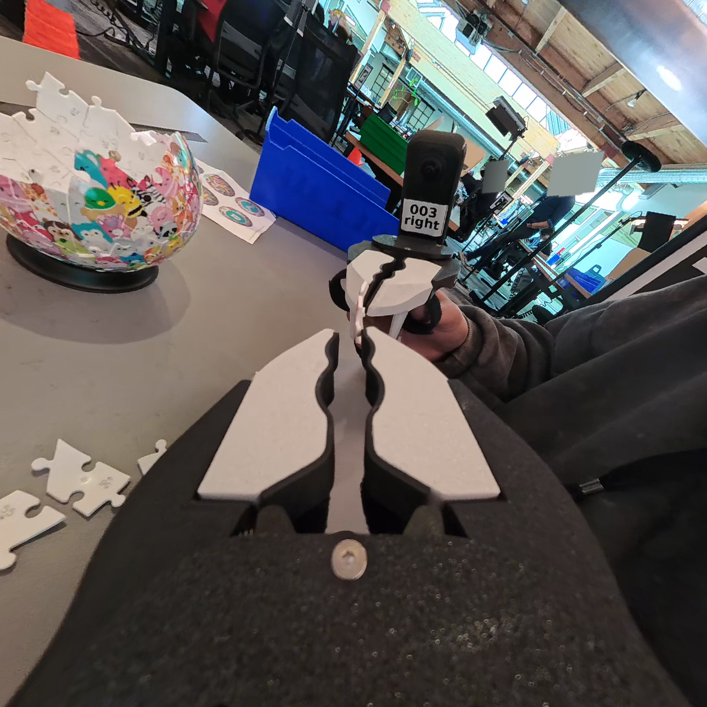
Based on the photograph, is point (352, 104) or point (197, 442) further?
point (352, 104)

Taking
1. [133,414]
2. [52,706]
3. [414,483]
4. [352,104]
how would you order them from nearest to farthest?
[52,706] < [414,483] < [133,414] < [352,104]

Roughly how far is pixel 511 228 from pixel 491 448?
14.857 ft

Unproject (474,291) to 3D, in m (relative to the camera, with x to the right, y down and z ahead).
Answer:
(1.522, -0.783, 3.744)

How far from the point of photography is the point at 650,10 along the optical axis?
8.471 feet

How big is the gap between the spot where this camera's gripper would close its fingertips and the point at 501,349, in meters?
0.286

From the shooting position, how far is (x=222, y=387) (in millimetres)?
235

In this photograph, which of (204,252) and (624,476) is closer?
(624,476)

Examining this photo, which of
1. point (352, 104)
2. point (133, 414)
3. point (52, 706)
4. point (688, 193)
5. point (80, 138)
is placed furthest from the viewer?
point (688, 193)

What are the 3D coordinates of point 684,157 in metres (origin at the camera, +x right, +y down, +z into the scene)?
(5.517, -3.263, 4.946)

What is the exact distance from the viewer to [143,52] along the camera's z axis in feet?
8.487

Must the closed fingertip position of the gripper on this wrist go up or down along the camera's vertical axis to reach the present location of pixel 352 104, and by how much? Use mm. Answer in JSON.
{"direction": "up", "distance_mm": 3150}

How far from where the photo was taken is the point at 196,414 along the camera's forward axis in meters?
0.210

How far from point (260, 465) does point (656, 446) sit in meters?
0.304

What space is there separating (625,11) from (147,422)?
4706 mm

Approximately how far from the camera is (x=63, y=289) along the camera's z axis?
0.214 metres

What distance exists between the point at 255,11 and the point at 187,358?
121.07 inches

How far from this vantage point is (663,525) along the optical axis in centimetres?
20.5

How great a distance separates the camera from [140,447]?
0.178 meters

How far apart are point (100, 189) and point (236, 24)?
3006mm

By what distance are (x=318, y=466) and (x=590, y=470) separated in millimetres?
289

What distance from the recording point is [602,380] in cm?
29.4

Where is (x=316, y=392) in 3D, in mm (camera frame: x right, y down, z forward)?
(-11, 12, 90)

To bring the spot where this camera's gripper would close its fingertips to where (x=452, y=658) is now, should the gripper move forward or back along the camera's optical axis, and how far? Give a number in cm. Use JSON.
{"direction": "back", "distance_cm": 10.4}

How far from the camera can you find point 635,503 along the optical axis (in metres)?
0.222

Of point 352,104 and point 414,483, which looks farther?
point 352,104

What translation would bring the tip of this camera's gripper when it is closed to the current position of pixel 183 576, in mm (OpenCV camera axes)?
(-26, 45, -96)
